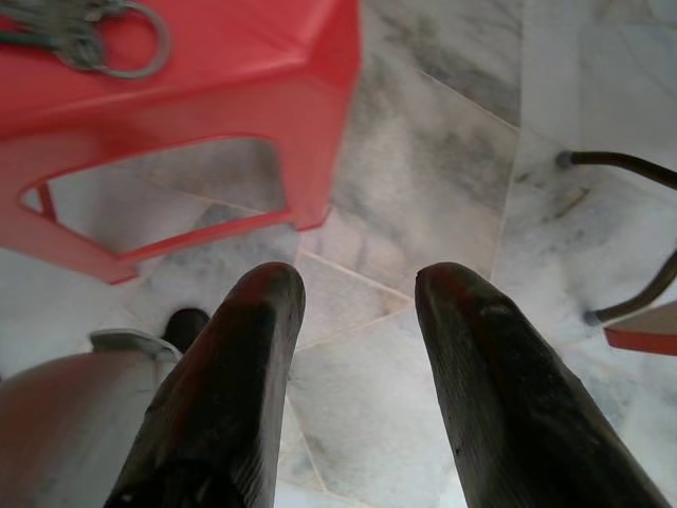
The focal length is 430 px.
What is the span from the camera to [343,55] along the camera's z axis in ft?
0.719

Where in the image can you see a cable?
(622, 161)

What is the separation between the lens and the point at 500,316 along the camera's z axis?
7.0cm

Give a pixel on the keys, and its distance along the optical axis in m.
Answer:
(74,25), 0.180 m

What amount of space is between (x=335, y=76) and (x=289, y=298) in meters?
0.168

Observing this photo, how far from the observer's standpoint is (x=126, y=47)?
19.0 centimetres

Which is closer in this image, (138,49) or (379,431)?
(138,49)

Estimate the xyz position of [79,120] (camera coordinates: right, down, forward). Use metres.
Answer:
(-0.113, -0.057, 0.186)

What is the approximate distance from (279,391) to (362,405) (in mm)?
614

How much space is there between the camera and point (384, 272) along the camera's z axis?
664 millimetres

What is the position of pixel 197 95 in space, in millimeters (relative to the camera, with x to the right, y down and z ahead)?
(-65, -72, 198)

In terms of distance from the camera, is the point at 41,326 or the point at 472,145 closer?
the point at 41,326

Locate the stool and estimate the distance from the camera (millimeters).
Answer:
(223, 64), 201 millimeters

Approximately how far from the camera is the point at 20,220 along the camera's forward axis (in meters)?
0.270

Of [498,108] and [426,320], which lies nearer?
[426,320]

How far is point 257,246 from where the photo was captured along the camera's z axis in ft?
2.079

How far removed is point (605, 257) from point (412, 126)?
409 mm

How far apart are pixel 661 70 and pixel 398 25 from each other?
22.13 inches

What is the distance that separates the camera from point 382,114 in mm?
683

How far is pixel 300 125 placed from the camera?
253 mm
